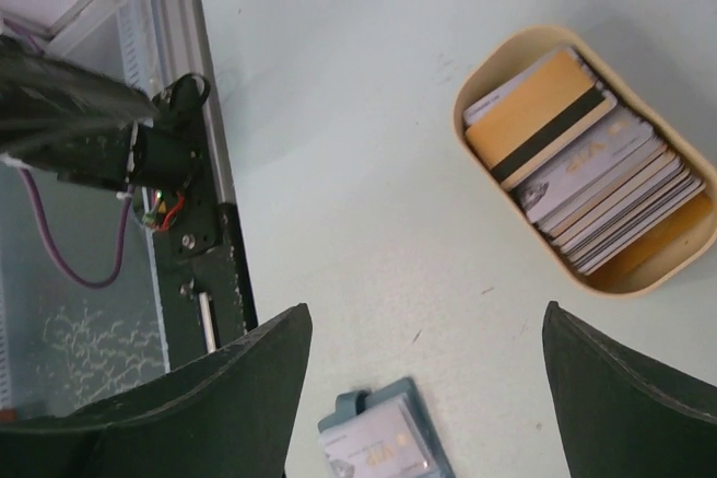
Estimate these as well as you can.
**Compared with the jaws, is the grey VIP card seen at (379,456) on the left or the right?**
left

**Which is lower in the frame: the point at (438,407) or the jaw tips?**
the point at (438,407)

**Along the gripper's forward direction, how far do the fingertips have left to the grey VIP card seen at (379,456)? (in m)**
0.035 meters

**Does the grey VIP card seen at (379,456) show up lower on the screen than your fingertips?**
yes

